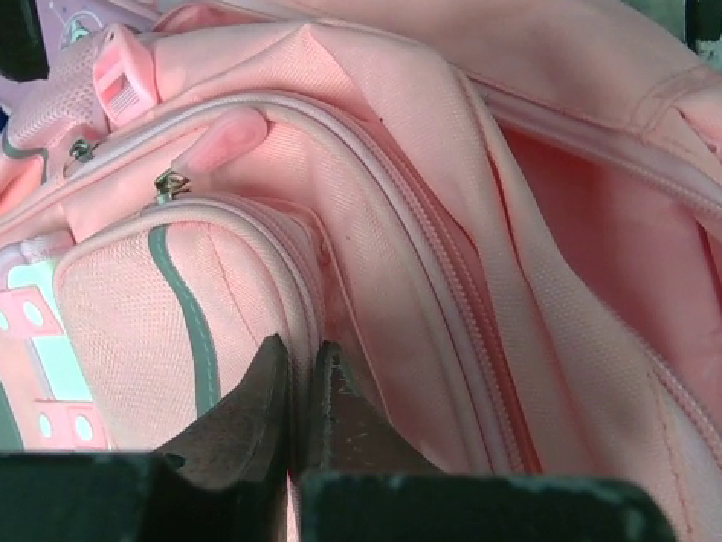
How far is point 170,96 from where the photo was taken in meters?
0.228

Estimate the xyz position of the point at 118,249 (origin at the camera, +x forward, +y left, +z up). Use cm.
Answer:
(18.5, 7.7, 0.7)

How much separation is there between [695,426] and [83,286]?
0.187m

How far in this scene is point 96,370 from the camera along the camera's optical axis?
21.1cm

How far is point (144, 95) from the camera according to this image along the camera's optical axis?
0.769 ft

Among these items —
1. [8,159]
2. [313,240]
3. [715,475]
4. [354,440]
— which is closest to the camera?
[354,440]

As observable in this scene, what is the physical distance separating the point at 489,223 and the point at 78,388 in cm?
21.4

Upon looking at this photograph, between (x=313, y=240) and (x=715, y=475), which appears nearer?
(x=715, y=475)

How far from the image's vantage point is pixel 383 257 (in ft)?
0.476

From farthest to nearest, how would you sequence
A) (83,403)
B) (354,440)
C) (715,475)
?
1. (83,403)
2. (715,475)
3. (354,440)

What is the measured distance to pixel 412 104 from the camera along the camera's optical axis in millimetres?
150

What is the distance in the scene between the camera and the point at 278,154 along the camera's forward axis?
0.167m

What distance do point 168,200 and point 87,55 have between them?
0.135 metres

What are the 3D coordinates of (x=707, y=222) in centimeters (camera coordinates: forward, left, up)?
(16.7, -9.5, 1.3)

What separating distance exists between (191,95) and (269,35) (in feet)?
0.133

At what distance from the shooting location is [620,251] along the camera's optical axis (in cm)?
18.8

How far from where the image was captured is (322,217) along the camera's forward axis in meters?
0.158

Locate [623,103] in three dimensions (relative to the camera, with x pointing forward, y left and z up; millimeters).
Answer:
(168, -72, 46)

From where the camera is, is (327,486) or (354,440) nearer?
(327,486)

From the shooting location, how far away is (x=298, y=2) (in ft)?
0.750

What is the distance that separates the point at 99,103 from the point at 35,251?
0.074 meters

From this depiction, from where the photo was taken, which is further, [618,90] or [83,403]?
[83,403]

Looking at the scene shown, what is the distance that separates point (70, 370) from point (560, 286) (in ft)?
0.740
